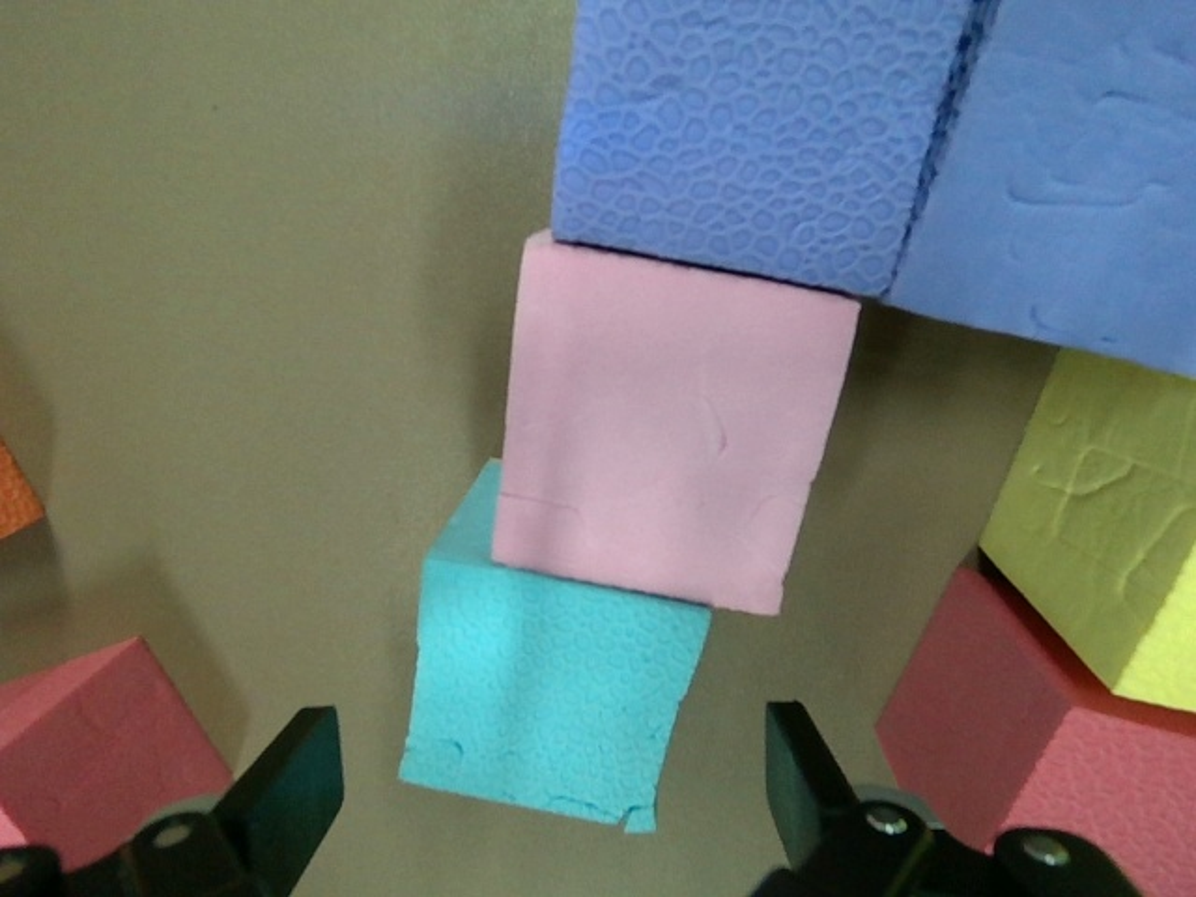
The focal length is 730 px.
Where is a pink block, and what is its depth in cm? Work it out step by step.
Position in the image: (666, 438)
Opposite edges: (625, 587), (694, 270)
Size in the image = sqrt((694 - 625)^2 + (587 - 270)^2) = 324 px
True size ≈ 6.1 cm
Depth = focal length * true size / size in the image = 730 * 6.1 / 324 = 13.7 cm
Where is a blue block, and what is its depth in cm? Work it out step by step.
Position in the image: (554, 703)
Opposite edges: (419, 613), (687, 685)
Size in the image = sqrt((687 - 419)^2 + (685 - 613)^2) = 278 px
True size ≈ 5.6 cm
Depth = focal length * true size / size in the image = 730 * 5.6 / 278 = 14.7 cm
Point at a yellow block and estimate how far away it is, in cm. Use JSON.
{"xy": [1101, 535], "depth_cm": 15.3}
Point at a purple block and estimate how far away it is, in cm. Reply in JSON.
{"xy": [765, 122], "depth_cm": 11.2}
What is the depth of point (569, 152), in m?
0.12
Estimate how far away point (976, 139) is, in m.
0.11
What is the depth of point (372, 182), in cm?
17.9
